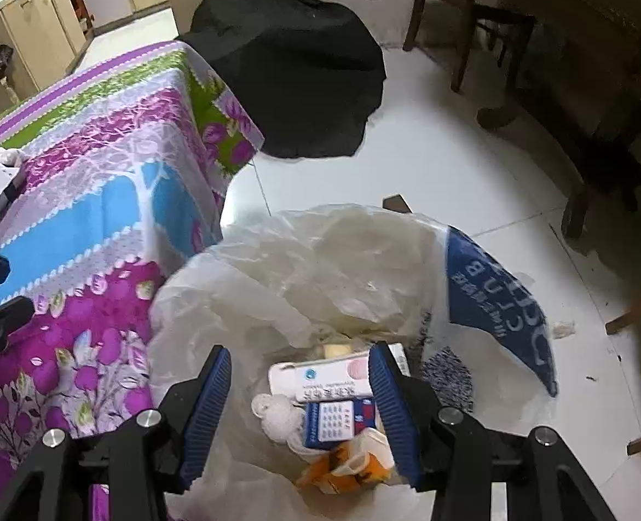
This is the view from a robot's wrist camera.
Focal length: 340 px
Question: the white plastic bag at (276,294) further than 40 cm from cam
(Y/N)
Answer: N

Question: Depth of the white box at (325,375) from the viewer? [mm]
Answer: 304 mm from the camera.

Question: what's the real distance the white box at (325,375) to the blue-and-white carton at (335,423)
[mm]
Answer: 48 mm

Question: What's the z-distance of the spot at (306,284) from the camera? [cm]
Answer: Roughly 24.4 cm from the viewpoint.

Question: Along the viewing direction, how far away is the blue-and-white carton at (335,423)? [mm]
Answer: 276 mm.

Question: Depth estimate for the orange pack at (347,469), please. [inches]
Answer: The depth is 9.3 in.

